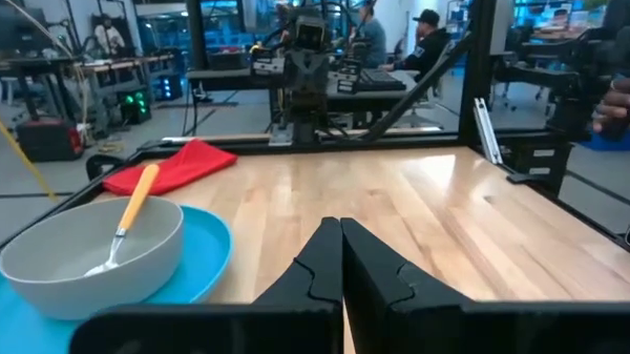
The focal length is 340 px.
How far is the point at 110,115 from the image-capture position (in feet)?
15.315

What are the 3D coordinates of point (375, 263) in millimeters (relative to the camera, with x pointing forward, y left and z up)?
(74, -13, -19)

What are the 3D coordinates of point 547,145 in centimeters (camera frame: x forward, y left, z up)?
(75.7, -51.8, 7.0)

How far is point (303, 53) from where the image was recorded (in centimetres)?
56.0

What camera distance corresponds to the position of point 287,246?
0.427 m

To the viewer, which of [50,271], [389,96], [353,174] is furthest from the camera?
[389,96]

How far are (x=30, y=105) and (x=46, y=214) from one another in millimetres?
4837

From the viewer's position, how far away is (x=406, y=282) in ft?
0.214

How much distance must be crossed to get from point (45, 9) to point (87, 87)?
3.319 feet

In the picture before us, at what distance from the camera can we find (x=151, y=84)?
506.8 cm

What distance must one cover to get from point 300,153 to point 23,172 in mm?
3872

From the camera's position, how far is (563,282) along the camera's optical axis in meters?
0.349

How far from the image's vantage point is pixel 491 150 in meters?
0.674

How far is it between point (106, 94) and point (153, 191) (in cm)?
481.5

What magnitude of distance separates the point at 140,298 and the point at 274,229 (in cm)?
19.1

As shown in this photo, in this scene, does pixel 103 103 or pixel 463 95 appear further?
pixel 103 103

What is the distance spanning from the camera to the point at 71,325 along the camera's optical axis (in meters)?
0.303

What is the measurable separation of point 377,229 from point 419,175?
21.0cm

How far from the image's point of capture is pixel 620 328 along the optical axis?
0.036 meters

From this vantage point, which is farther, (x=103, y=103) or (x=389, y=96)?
(x=103, y=103)

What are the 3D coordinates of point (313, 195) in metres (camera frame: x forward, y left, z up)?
(0.558, 0.003, -0.031)

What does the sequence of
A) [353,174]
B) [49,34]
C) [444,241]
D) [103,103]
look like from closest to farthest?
[444,241] → [353,174] → [49,34] → [103,103]

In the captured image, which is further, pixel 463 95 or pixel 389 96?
pixel 389 96
